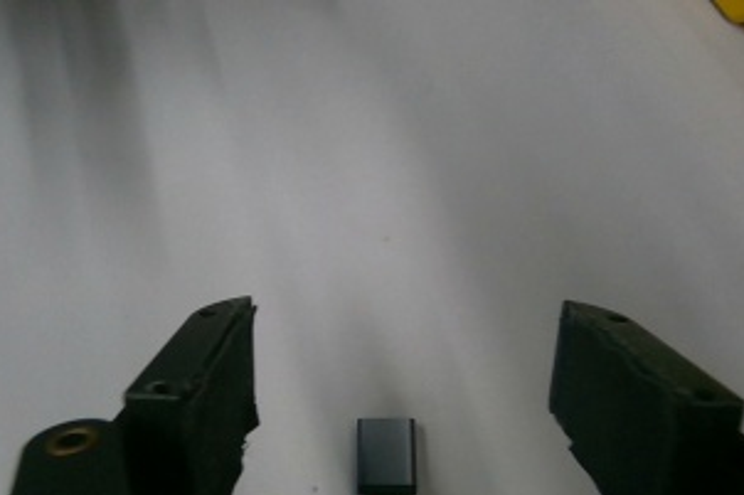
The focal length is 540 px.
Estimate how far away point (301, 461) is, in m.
0.141
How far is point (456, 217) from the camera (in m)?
0.165
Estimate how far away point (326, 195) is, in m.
0.171
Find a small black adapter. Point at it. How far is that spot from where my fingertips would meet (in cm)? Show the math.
Where the fingertips would meet: pixel (393, 326), depth ≈ 11.2 cm
Small black adapter: pixel (385, 461), depth ≈ 13.1 cm
Ahead = object depth − fingertip depth = 13.1 − 11.2 = 1.9 cm
Right of the fingertips ≈ 0.0 cm
Down from the fingertips ≈ 3.4 cm
Straight-line distance = √(ahead² + right² + down²) = √(1.9² + 0.0² + 3.4²) = 3.9 cm
